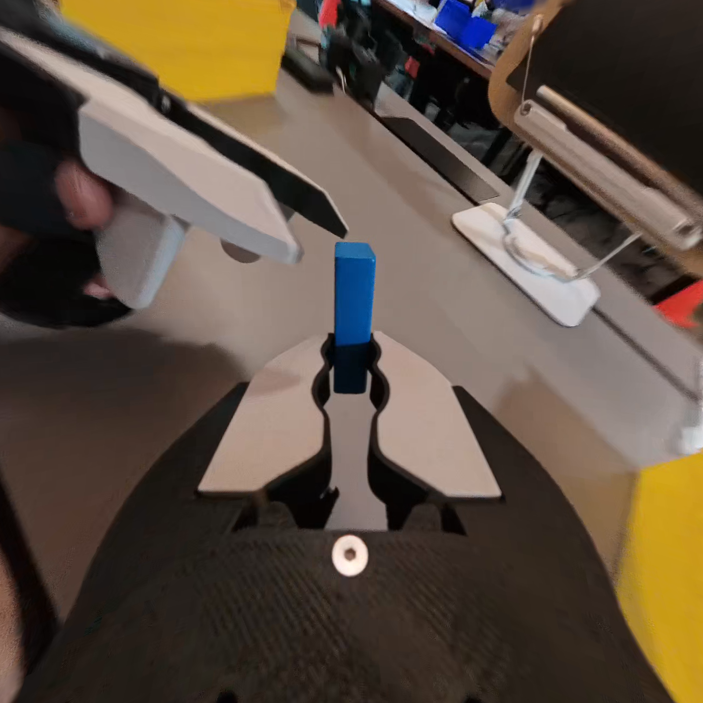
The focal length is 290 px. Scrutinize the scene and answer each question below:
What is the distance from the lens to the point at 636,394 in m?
0.355

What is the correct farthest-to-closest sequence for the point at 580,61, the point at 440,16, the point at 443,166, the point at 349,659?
the point at 440,16, the point at 443,166, the point at 580,61, the point at 349,659

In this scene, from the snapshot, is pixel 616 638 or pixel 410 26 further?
pixel 410 26

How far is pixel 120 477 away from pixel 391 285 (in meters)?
0.262

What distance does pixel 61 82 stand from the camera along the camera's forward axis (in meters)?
0.068

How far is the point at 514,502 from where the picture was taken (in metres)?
0.063

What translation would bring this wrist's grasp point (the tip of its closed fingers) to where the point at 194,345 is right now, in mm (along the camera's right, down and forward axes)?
(-108, 3, 57)

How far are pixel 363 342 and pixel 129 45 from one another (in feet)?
1.268

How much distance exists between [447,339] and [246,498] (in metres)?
0.262

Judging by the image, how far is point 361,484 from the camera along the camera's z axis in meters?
0.192

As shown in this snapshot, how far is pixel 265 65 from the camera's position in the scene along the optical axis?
0.406 metres

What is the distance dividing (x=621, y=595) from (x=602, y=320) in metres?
0.353

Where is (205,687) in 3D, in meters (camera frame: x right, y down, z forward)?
(-0.019, 0.043, 0.038)

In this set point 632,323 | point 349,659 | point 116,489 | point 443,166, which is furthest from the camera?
point 443,166

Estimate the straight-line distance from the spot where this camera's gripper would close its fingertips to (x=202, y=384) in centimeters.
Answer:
11.0

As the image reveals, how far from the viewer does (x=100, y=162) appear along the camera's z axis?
0.073 meters

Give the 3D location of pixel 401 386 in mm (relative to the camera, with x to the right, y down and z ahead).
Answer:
(16, 11, 96)

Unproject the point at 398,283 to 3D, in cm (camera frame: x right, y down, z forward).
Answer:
(5.0, -7.3, 31.4)

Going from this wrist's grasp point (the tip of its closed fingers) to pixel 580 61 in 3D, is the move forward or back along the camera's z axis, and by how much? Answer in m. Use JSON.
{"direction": "forward", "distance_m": 0.137}

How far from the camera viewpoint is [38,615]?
12.0 cm

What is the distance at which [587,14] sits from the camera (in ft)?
0.905

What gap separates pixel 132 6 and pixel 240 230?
0.363m

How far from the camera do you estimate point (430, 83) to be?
67.17 inches

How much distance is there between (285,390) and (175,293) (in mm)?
177

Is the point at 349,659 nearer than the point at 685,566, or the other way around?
the point at 349,659

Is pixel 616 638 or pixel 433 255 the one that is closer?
pixel 616 638

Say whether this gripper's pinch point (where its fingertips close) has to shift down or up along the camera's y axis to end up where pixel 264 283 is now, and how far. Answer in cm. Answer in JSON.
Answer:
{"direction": "up", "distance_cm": 5.1}
